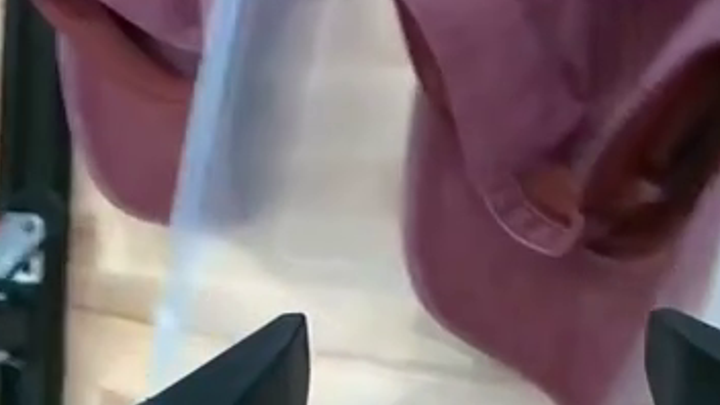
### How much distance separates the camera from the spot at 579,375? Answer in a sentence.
The spot at 579,375 appears at a camera distance of 27.1cm.

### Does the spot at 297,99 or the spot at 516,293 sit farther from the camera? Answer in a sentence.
Between the spot at 516,293 and the spot at 297,99, the one that lies farther from the camera is the spot at 297,99.

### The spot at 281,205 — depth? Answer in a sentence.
Seen from the camera, the spot at 281,205 lies at a depth of 41.4cm.

